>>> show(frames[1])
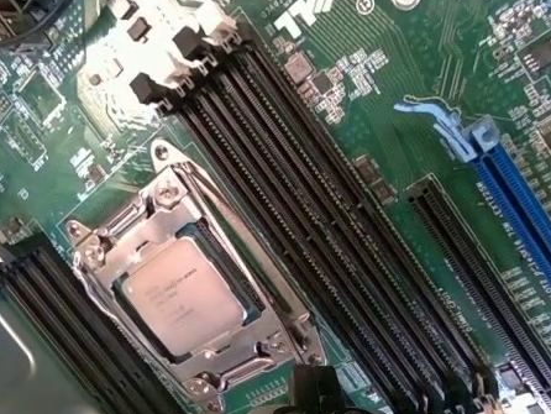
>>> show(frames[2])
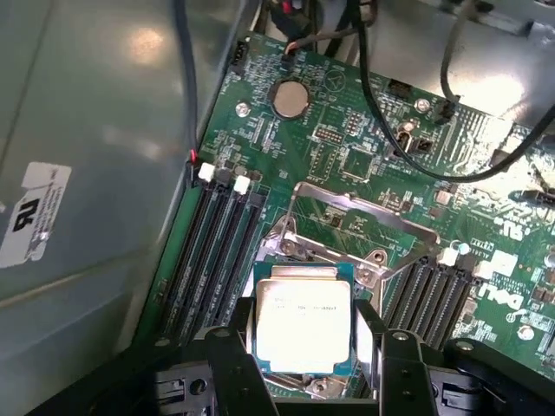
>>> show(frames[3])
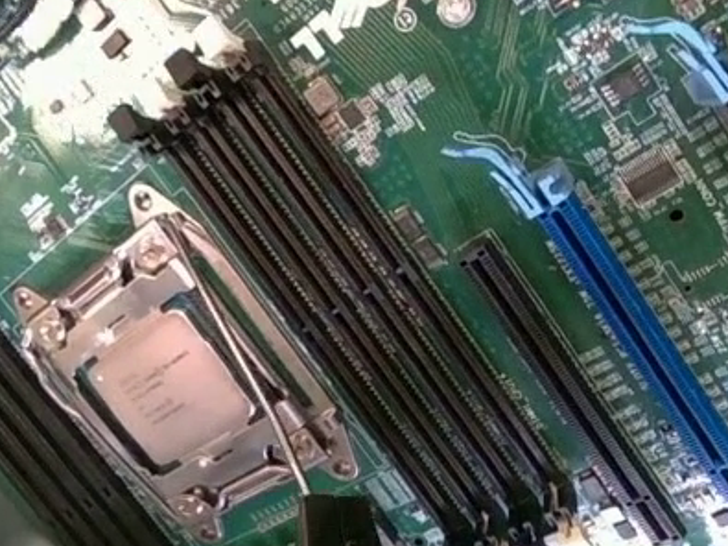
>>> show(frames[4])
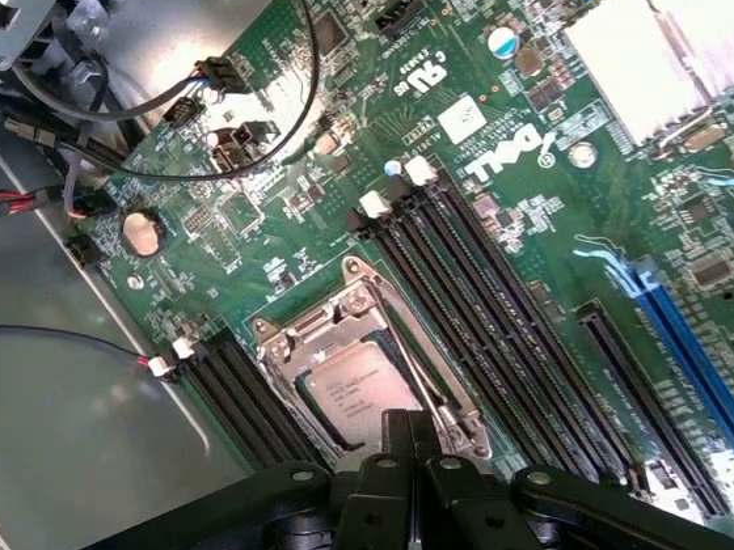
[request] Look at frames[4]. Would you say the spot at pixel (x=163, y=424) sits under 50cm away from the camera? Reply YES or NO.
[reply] YES.
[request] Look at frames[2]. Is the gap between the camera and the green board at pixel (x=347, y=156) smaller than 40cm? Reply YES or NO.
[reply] YES.
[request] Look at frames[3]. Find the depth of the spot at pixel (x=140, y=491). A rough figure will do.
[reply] Maybe 23cm.
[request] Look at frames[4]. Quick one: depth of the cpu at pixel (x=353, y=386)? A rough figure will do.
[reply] Estimated at 22cm.
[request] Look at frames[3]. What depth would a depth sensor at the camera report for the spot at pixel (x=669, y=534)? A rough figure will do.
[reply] Around 19cm.
